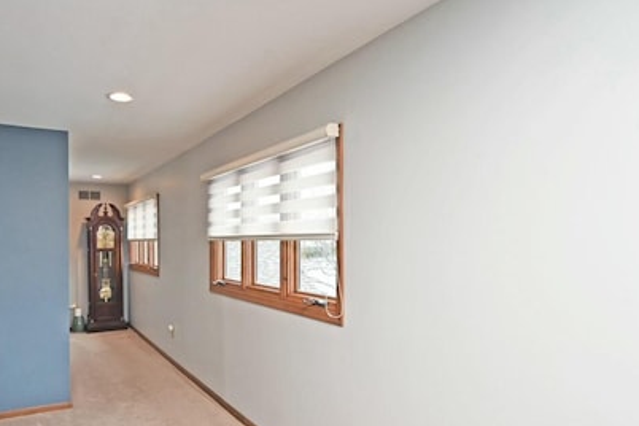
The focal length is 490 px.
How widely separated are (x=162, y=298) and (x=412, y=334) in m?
3.94

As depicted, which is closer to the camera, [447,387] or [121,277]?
[447,387]

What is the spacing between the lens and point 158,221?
548 cm

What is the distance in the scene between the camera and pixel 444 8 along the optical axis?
6.60 feet

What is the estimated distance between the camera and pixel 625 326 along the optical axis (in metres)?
1.42

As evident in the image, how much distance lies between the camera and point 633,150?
1.44m

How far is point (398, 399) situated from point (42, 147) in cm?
323

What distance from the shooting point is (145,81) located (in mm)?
2744

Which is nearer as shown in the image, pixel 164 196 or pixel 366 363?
pixel 366 363

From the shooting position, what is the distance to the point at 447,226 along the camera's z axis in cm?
194

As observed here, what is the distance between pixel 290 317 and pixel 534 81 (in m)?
1.84

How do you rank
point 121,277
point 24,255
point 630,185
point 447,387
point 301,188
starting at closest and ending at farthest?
point 630,185
point 447,387
point 301,188
point 24,255
point 121,277

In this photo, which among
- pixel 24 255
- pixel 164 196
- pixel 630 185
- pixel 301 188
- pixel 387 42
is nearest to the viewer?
pixel 630 185

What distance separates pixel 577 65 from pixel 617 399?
94 centimetres

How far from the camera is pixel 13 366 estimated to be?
3436 mm

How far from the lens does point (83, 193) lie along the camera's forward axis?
704cm

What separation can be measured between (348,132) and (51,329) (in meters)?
2.85

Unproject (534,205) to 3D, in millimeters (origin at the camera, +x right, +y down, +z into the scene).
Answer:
(663, -16, 1662)

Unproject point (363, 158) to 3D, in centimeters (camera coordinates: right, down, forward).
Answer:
(19, -25, 237)

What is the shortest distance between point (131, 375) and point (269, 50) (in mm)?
3557

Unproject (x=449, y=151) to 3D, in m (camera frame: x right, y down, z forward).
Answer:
(0.47, -0.22, 1.95)

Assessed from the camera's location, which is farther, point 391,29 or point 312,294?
point 312,294

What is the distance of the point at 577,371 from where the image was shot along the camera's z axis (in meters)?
1.52
